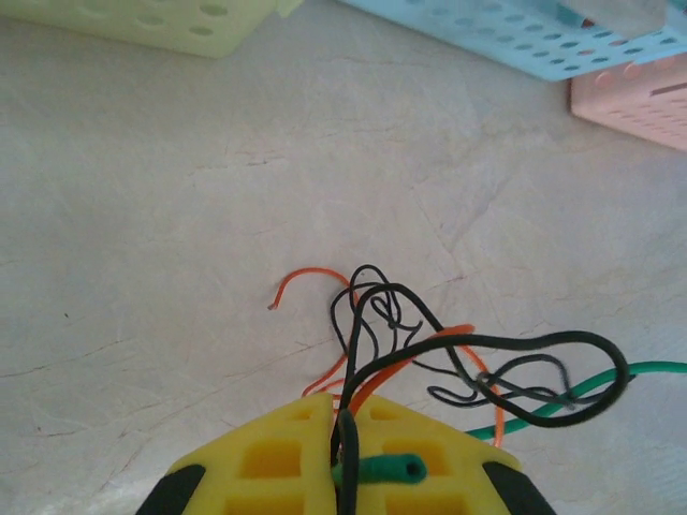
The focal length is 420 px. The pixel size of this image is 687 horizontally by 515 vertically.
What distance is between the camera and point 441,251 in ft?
0.722

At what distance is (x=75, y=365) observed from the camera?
0.453ft

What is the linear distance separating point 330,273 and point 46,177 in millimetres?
109

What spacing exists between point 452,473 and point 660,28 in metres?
0.194

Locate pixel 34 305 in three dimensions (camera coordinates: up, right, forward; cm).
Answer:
(-1.5, -9.5, 13.2)

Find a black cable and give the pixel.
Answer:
(472, 343)

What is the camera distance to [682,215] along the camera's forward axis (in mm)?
367

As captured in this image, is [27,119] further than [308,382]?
No

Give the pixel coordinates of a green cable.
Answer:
(662,367)

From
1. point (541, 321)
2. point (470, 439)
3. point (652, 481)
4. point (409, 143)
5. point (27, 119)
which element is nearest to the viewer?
point (470, 439)

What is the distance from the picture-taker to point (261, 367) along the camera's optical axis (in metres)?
0.171

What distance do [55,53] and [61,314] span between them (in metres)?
0.083

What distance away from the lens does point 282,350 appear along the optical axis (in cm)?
17.6

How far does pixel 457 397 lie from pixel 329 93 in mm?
170

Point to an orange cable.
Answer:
(312,270)

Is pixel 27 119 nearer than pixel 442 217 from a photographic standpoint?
Yes

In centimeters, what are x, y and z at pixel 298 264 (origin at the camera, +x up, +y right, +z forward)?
(-0.2, -1.6, 17.8)

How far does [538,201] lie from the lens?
261mm

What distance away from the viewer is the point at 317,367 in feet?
0.607

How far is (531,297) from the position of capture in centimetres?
26.1
